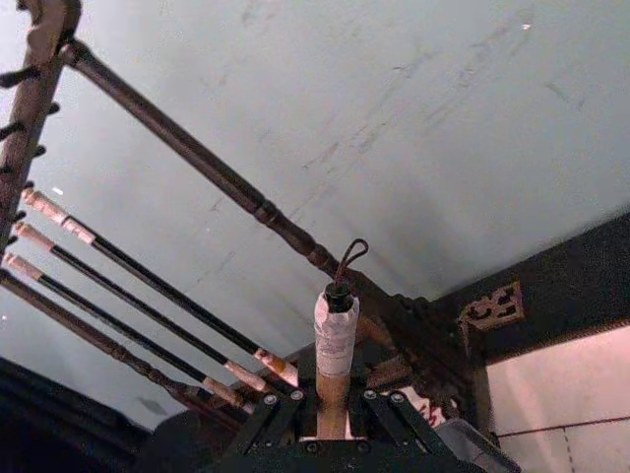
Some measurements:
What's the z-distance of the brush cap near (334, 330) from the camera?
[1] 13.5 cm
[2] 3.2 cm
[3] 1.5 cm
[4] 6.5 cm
1
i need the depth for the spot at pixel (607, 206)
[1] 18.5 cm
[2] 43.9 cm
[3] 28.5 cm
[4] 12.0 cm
3
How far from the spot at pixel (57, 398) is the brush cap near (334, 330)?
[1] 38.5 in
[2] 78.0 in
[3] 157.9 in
1
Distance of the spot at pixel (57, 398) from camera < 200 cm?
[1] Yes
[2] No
1
